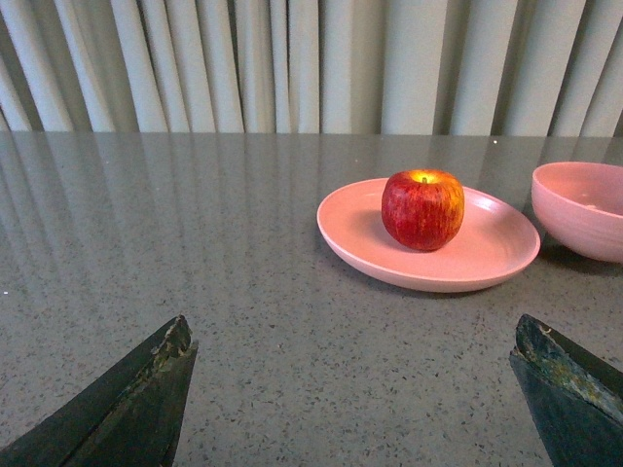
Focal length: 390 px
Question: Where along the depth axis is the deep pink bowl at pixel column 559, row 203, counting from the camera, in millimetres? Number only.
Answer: 307

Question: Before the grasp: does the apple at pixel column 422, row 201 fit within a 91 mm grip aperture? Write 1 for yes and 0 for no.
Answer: 1

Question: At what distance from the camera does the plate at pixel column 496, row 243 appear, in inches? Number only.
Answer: 13.9

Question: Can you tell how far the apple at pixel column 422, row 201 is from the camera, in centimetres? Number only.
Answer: 31.1

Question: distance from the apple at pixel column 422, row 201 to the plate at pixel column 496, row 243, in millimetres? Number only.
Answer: 96

